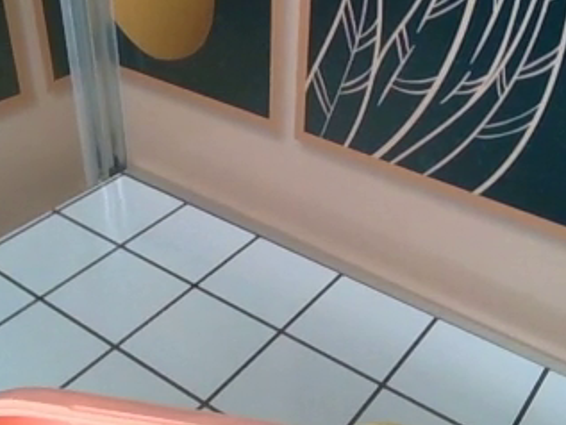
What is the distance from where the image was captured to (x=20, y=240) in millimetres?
712

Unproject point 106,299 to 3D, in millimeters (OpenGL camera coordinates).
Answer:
(-161, -79, -641)

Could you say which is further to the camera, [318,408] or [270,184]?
[270,184]

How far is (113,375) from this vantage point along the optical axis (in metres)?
0.566

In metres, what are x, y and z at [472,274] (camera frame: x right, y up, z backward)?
(0.169, -0.055, -0.633)

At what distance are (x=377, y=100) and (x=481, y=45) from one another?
0.356ft

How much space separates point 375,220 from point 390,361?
5.70 inches

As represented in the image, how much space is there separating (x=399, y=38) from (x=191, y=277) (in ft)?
0.948

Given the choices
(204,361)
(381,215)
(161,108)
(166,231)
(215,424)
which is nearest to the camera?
(215,424)

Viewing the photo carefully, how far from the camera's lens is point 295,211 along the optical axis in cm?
73.4

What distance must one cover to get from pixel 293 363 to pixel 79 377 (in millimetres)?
173

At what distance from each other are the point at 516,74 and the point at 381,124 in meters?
0.132

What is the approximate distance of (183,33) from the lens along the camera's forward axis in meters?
0.720

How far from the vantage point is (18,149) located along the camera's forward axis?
0.773 m

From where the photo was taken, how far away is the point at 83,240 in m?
0.715

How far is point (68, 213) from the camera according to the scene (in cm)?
75.4

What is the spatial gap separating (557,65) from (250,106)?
0.304 m

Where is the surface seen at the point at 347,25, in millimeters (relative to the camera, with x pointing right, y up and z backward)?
(54, 159, -599)

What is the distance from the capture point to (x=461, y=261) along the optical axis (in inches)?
24.95

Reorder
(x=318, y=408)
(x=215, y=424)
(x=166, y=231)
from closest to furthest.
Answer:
(x=215, y=424), (x=318, y=408), (x=166, y=231)

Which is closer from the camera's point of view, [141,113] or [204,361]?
[204,361]

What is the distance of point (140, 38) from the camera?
0.763m

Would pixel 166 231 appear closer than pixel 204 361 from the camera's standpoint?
No
